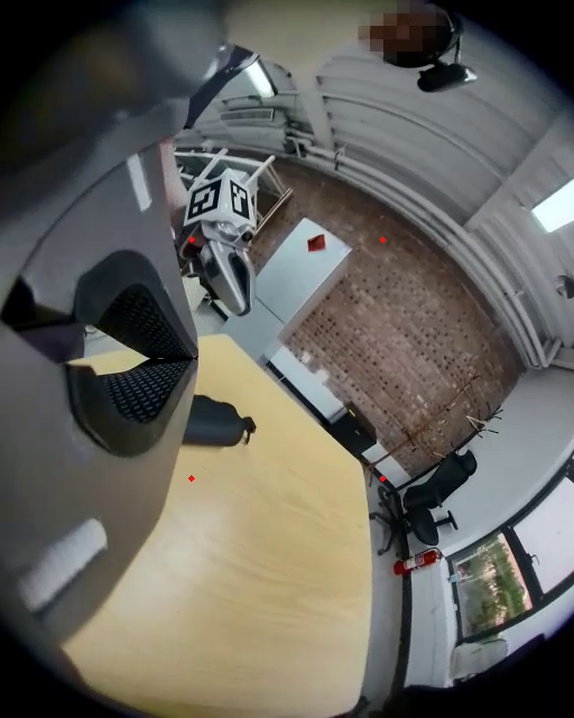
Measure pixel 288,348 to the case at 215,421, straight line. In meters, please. 1.93
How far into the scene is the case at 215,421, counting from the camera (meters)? 0.20
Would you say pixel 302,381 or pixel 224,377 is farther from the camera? pixel 302,381
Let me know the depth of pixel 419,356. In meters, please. 1.59
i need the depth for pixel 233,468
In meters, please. 0.22
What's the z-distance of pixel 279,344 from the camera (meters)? 1.91
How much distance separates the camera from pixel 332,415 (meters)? 2.02
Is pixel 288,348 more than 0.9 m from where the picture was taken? yes
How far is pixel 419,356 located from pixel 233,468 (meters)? 2.11
